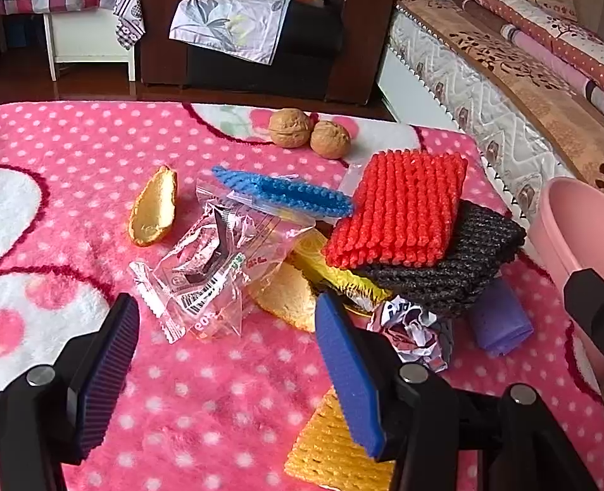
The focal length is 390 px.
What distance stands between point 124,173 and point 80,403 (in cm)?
25.2

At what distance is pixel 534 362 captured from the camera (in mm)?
239

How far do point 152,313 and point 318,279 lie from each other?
0.342ft

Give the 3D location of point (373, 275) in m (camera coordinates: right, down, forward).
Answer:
(0.036, 0.015, 0.192)

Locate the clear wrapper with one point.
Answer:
(214, 273)

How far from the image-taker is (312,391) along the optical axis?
7.96 inches

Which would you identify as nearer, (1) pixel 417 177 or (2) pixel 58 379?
(2) pixel 58 379

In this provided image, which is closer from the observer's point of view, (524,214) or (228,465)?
(228,465)

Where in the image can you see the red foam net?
[401,208]

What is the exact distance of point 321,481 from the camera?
0.157 meters

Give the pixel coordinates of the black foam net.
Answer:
(454,267)

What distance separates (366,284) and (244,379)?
9.0 cm

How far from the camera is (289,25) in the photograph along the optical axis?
1.194 metres

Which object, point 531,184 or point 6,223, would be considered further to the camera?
point 531,184

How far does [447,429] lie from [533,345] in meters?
0.237

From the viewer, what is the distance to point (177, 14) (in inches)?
43.55

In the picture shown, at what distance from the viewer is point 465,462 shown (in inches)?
7.28

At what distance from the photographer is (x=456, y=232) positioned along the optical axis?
7.34 inches

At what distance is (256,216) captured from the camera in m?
0.209

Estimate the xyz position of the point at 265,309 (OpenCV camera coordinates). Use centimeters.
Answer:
(-2.1, 3.8, 23.0)
